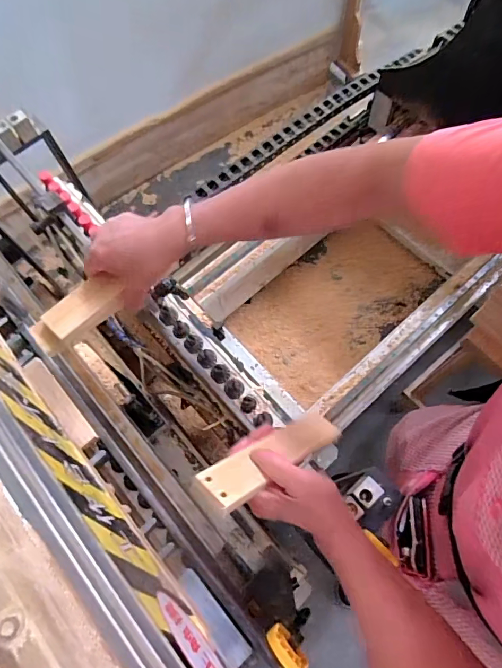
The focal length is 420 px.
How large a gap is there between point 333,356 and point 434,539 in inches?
40.32

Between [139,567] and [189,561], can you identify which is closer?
[139,567]

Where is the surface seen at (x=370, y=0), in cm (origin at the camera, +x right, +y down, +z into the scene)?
(60.2, -166.8, 214.8)

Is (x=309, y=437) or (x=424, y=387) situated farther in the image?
(x=424, y=387)

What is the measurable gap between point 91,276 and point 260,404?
0.948 feet

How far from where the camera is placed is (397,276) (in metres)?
1.549

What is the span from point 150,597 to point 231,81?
5.936ft

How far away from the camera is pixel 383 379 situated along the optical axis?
3.796 ft

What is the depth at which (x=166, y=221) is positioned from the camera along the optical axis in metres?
0.441

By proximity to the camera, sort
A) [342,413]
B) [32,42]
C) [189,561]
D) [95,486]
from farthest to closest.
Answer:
[32,42], [342,413], [189,561], [95,486]

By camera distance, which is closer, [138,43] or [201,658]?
[201,658]

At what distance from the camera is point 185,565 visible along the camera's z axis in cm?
43.6

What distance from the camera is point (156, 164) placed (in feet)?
5.625

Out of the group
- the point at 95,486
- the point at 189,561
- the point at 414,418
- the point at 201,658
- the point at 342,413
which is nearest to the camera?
the point at 201,658

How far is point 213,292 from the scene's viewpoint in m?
1.297

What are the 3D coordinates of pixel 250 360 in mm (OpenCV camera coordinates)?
(1, 93, 1427)

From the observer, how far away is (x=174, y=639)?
11.22 inches

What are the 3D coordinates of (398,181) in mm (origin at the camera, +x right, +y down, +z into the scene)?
(132, -135, 376)

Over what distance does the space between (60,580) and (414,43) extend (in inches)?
114.86

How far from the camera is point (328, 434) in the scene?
18.28 inches

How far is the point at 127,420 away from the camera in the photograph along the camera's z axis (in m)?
0.654

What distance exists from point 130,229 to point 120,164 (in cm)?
135.9

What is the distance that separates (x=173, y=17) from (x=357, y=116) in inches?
30.17
